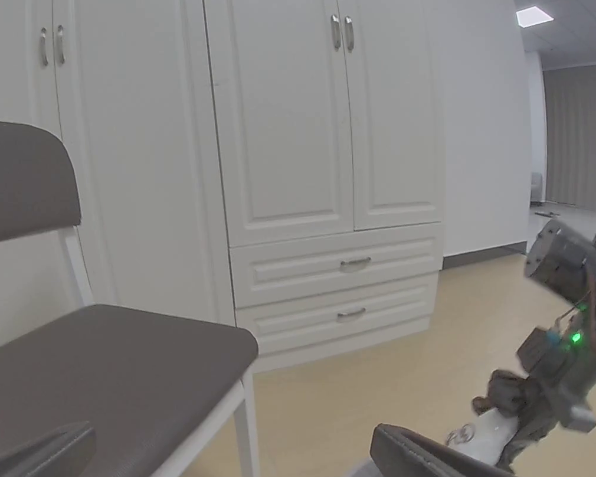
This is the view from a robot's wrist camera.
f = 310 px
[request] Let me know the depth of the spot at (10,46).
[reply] Approximately 20 in.
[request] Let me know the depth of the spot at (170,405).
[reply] Approximately 10 in.
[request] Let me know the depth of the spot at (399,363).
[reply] Approximately 40 in.
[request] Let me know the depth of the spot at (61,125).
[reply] Approximately 24 in.
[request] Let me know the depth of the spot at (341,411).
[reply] Approximately 31 in.
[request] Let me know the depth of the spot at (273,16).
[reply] Approximately 30 in.
